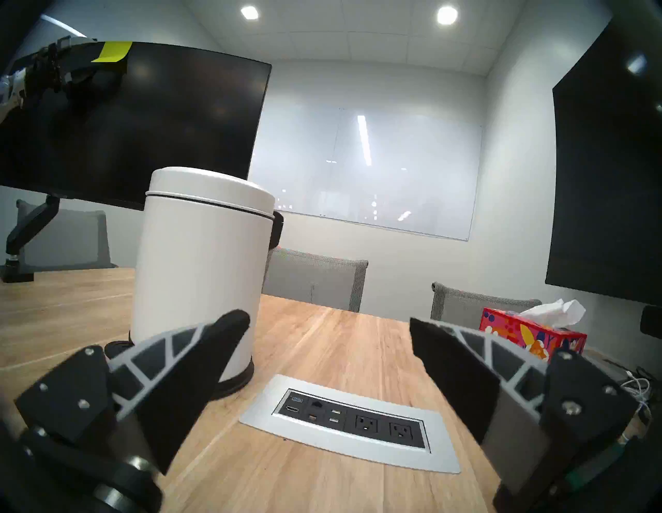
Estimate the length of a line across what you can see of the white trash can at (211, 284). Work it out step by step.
Actual size ≈ 15.2 cm
Edges: (135, 274), (260, 291)
Size in pixels = √((260 - 135)² + (291 - 274)²) = 126 px
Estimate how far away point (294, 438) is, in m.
0.245
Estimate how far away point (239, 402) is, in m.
0.287
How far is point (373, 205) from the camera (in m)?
2.546
